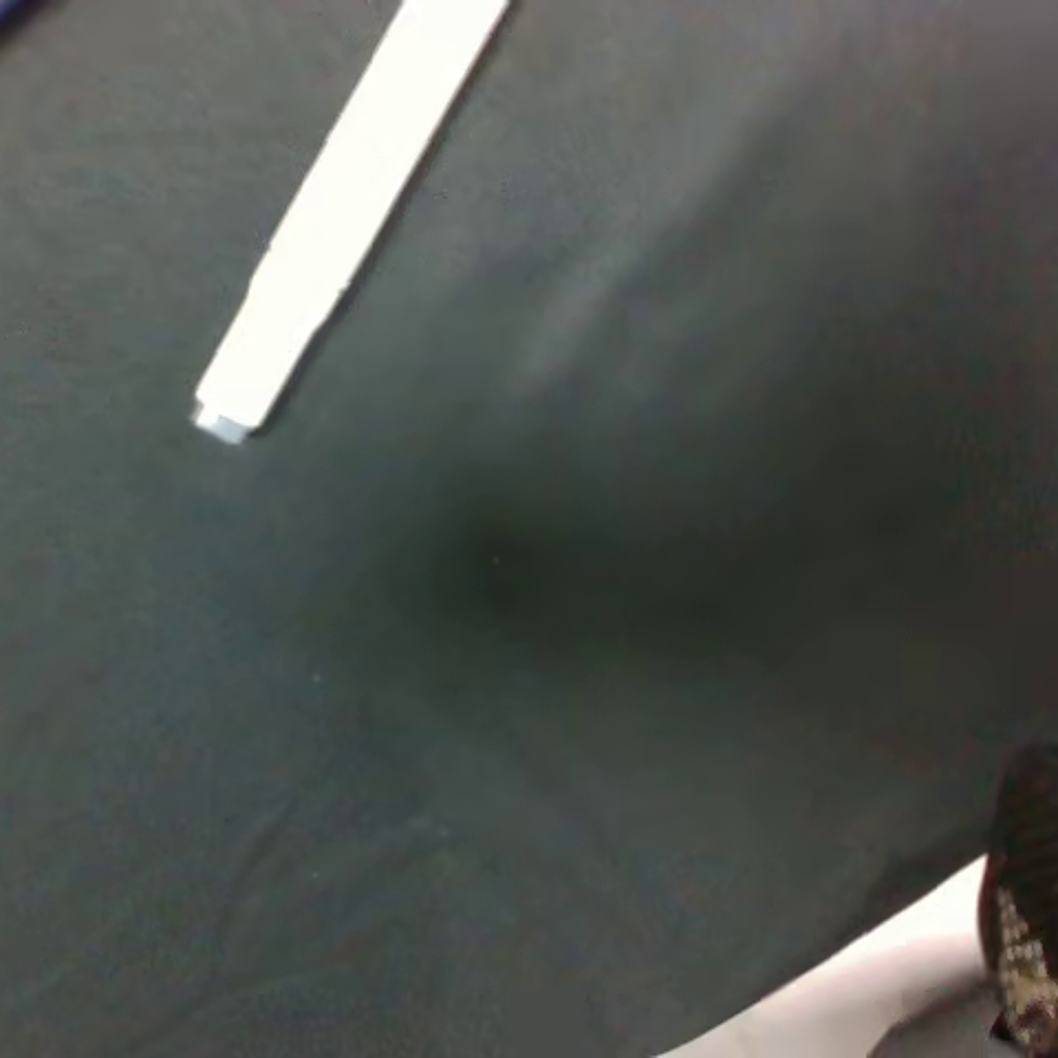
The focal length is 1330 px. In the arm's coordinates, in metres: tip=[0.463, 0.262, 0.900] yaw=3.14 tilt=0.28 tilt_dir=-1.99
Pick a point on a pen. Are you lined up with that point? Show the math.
Pen: at (353, 199)
Where the gripper would land: (310, 574)
Error right in the image ≈ 0.010 m
Error up in the image ≈ 0.074 m
Image right, in the arm's axes = (cos(yaw), sin(yaw)) = (cos(3.14), sin(3.14)) = (-1.000, 0.002)
Image up, in the arm's axes = (-sin(yaw), cos(yaw)) = (-0.002, -1.000)
Move = error right × image right + error up × image up = 0.010 × (-1.000, 0.002) + 0.074 × (-0.002, -1.000) = (-0.010, -0.074) m
Target = tip + move = (0.463, 0.262) + (-0.010, -0.074) = (0.453, 0.188) m
Length of the move = √((-0.010)² + (-0.074)²) = 0.075 m
Lined up (within 0.02 m)? 0.075 ≥ 0.02, so no
